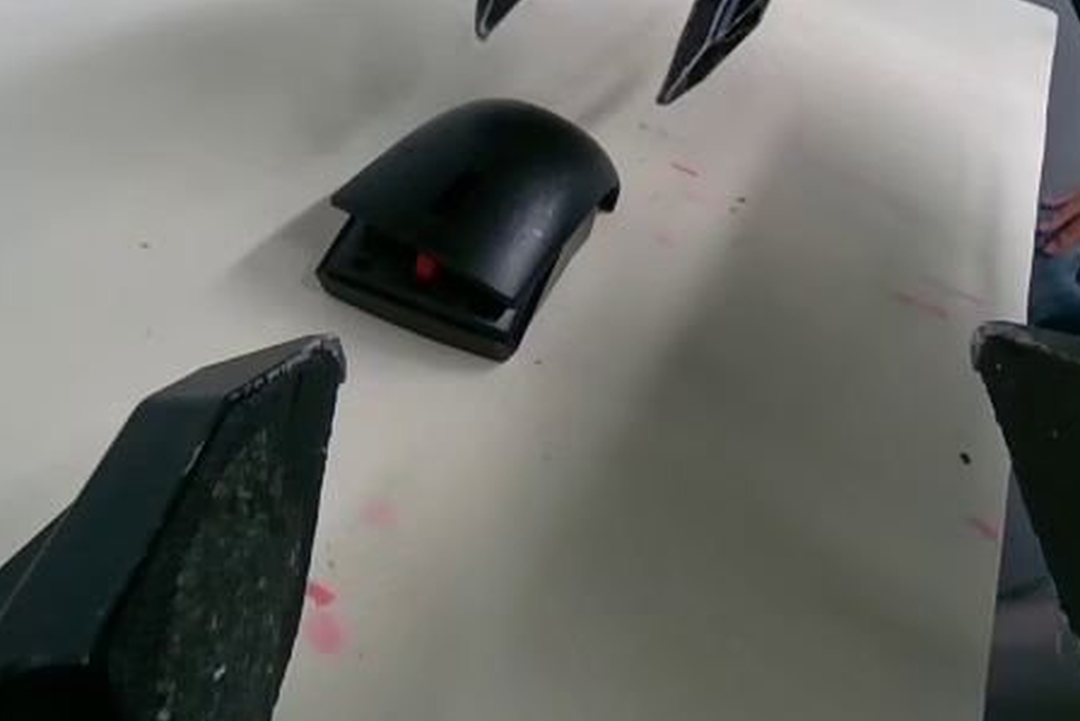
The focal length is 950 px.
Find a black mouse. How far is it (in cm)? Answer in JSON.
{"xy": [478, 208], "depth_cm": 25.8}
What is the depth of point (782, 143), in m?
0.407
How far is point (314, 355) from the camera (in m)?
0.096
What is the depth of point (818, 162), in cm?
39.9
